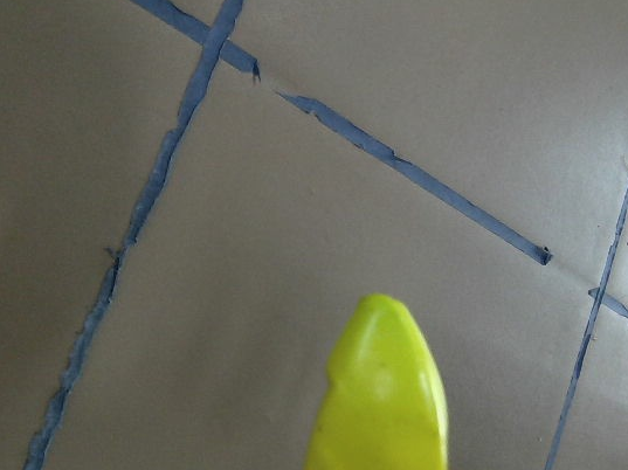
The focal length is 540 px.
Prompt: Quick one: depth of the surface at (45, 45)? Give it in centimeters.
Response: It's roughly 22.0 centimeters from the lens.

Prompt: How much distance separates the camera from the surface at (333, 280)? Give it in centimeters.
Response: 31.2 centimeters.

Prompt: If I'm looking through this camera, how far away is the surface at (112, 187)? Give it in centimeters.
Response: 24.0 centimeters from the camera.

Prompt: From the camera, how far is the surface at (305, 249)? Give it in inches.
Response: Depth: 11.8 inches.

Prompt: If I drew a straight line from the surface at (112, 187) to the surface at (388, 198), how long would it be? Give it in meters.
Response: ~0.161 meters

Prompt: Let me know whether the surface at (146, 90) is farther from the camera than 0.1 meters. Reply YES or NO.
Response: YES.

